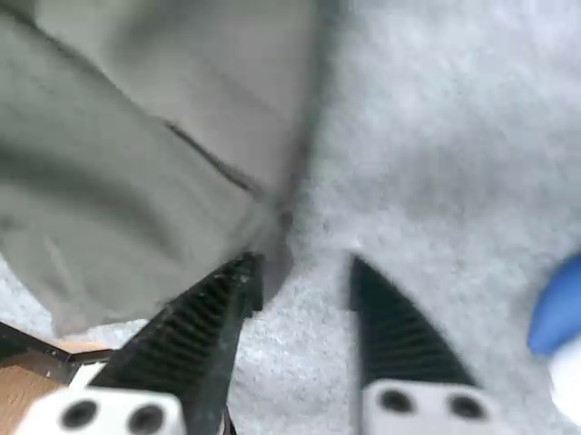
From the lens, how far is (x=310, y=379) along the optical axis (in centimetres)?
22.9

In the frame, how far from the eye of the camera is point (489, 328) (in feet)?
0.591

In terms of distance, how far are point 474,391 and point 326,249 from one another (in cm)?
9.1

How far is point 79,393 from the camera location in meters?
0.076

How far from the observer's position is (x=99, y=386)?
0.259ft

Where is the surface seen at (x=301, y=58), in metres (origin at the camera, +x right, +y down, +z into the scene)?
(0.005, -0.044, 0.117)

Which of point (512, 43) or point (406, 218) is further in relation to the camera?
point (406, 218)

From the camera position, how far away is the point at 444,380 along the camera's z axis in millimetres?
81

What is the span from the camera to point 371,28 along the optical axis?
4.42 inches

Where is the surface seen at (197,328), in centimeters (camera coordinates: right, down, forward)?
(-2.1, 2.7, 9.9)

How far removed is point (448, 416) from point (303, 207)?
9.2cm

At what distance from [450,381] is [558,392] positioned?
0.279 ft

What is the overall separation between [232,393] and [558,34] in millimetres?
237

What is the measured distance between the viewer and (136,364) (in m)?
0.086

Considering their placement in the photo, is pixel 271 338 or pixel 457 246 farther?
pixel 271 338

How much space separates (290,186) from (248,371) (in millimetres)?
136

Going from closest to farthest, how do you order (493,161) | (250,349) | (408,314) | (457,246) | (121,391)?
(121,391), (408,314), (493,161), (457,246), (250,349)

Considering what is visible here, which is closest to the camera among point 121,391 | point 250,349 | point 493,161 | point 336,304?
point 121,391

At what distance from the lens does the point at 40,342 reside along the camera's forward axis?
25.1 centimetres

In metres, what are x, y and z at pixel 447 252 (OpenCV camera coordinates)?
(0.061, 0.014, 0.156)

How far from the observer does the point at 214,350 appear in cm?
9.4

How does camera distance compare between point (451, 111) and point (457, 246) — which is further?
point (457, 246)
